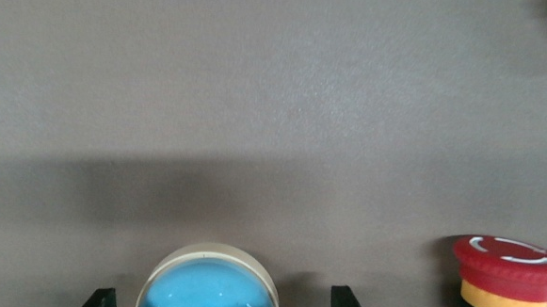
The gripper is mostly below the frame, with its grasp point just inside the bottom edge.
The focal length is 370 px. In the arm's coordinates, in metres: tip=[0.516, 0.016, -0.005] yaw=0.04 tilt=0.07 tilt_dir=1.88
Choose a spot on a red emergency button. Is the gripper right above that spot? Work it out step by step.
Red emergency button: pixel (500, 287)
Going straight down, the gripper lands at: (223, 294)
Gap right in the image ≈ 0.106 m
Gap up in the image ≈ 0.013 m
Image right, in the arm's axes = (cos(yaw), sin(yaw)) = (cos(0.04), sin(0.04)) = (0.999, 0.040)
Image up, in the arm's axes = (-sin(yaw), cos(yaw)) = (-0.040, 0.999)
Move = gap right × image right + gap up × image up = 0.106 × (0.999, 0.040) + 0.013 × (-0.040, 0.999) = (0.105, 0.017) m
New position = tip + move = (0.516, 0.016) + (0.105, 0.017) = (0.621, 0.033) m
Distance to move = √(0.105² + 0.017²) = 0.106 m
Lined up (within 0.02 m)? 0.106 ≥ 0.02, so no
